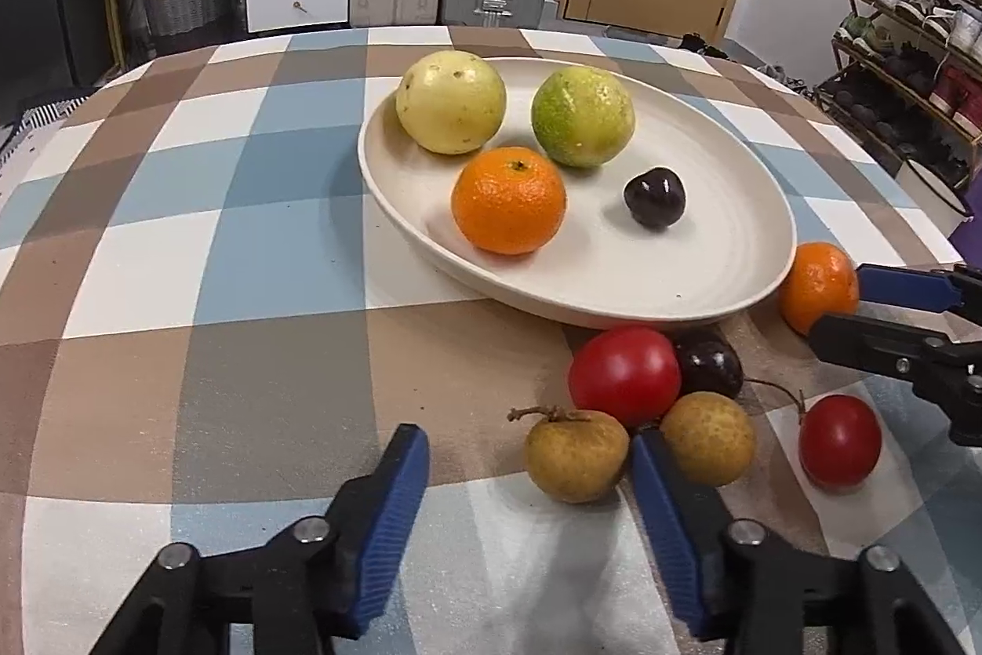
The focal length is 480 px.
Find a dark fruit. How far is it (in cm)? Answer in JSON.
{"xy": [652, 197], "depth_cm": 22.3}
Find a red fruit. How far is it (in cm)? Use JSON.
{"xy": [627, 374], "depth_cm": 14.9}
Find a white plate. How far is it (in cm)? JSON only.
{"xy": [609, 271], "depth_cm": 21.4}
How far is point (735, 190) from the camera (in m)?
0.264
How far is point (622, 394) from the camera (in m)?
0.149
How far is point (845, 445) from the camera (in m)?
0.146
